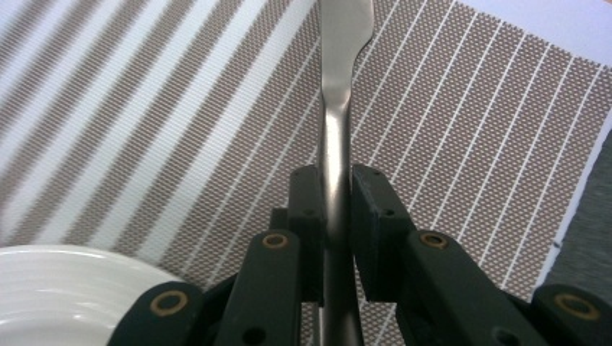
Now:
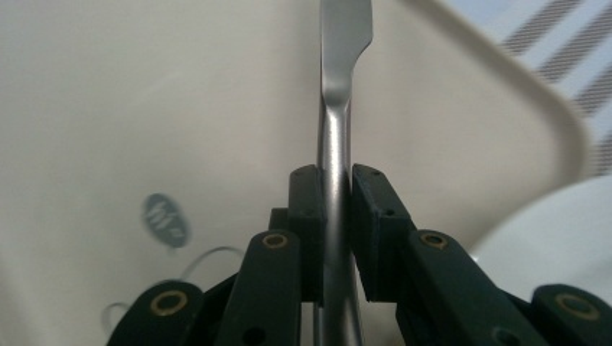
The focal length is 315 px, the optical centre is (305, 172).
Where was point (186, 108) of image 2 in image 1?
out of view
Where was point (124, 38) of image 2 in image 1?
out of view
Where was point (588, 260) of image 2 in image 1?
out of view
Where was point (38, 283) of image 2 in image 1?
out of view
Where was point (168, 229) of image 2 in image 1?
out of view
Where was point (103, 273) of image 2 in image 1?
out of view
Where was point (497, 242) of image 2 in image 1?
out of view
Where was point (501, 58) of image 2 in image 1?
out of view
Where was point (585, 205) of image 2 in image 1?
out of view
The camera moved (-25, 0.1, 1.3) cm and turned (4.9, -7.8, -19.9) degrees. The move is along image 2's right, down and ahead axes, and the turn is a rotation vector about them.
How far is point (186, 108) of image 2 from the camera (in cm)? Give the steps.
Match in image 1: out of view, so can't triangulate
Depth by eye ≈ 16.8 cm
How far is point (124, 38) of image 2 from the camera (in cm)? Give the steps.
Match in image 1: out of view, so can't triangulate
Depth by eye ≈ 18.3 cm
